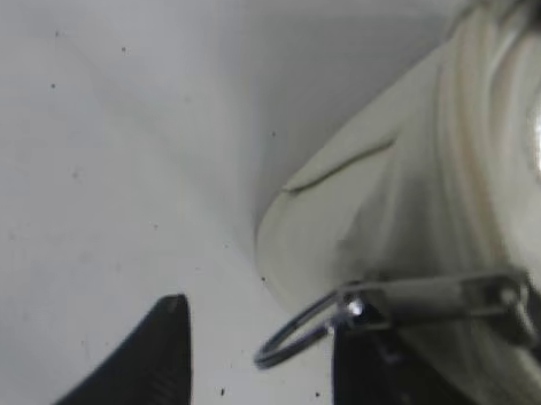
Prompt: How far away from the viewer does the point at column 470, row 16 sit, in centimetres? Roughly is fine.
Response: 9 cm

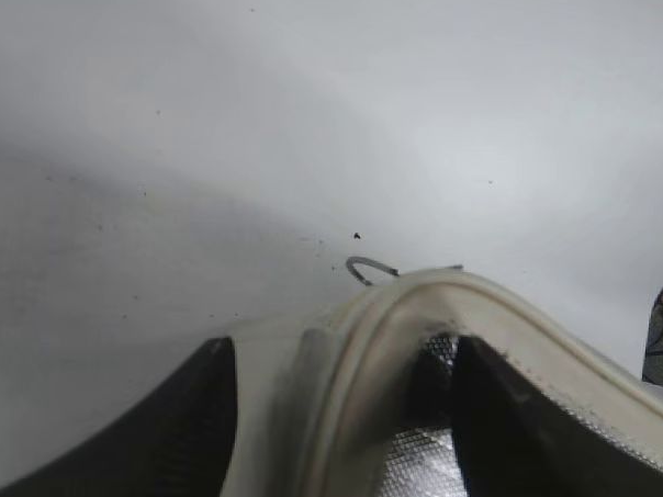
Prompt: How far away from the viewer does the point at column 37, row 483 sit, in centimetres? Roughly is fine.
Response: 7 cm

